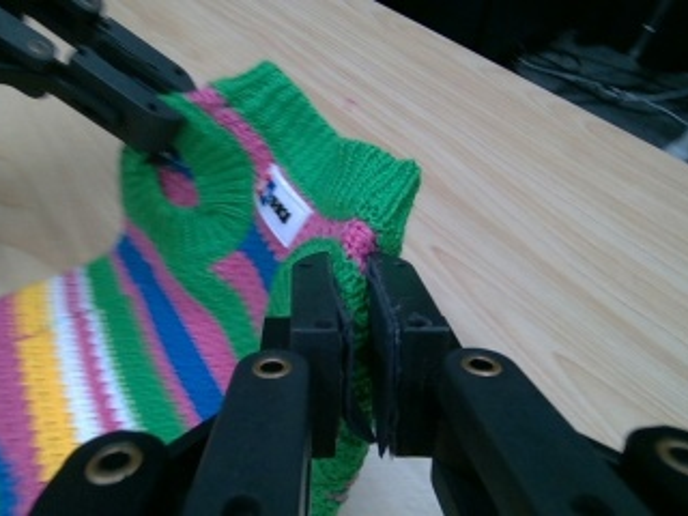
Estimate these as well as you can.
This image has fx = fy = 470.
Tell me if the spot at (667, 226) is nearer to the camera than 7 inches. no
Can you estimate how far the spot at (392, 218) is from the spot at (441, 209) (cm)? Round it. Just about 16 centimeters.
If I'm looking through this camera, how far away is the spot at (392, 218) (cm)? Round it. It's roughly 11 centimeters from the lens.
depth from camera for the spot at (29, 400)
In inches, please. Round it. It's roughly 7 inches from the lens.
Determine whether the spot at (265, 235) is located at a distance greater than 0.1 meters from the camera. yes
